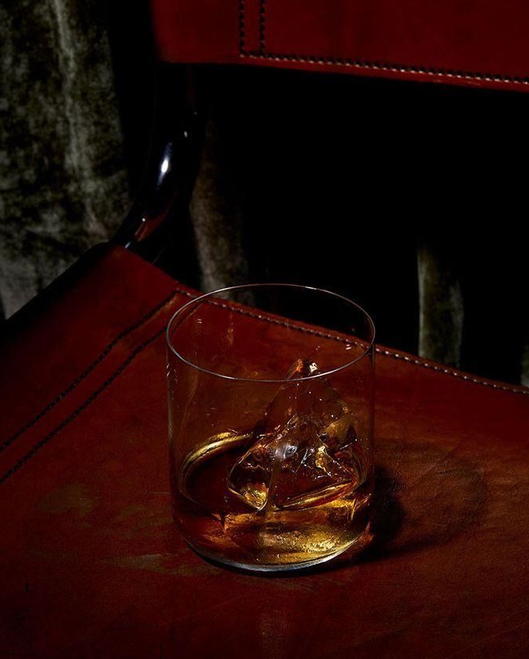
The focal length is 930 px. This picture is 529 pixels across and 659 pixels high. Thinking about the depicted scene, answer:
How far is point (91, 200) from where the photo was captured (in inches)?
46.0

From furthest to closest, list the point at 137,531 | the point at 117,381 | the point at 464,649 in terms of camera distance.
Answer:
the point at 117,381 → the point at 137,531 → the point at 464,649

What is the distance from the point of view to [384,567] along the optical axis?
542 millimetres

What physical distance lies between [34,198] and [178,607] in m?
0.76

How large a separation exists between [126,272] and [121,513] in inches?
10.8

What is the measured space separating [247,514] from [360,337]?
0.15 m

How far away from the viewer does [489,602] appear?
1.69ft

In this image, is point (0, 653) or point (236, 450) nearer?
point (0, 653)

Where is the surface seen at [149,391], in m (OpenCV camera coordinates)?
(-0.09, 0.05, 0.70)

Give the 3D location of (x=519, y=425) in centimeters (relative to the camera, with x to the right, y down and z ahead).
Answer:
(18, 7, 67)

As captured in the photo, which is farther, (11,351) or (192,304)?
(11,351)

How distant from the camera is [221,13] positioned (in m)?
0.84

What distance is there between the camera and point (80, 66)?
42.9 inches

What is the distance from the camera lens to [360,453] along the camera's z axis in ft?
1.86

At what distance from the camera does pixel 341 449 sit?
0.58m

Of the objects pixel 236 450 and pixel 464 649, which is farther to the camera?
pixel 236 450

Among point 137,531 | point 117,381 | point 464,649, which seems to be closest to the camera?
point 464,649

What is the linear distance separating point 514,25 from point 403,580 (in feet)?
1.55

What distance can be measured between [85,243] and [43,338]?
48cm

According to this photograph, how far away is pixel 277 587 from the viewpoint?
1.72 feet

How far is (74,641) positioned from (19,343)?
297 millimetres

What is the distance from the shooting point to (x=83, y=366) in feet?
2.36

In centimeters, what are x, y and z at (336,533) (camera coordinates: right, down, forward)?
(4, 12, 54)
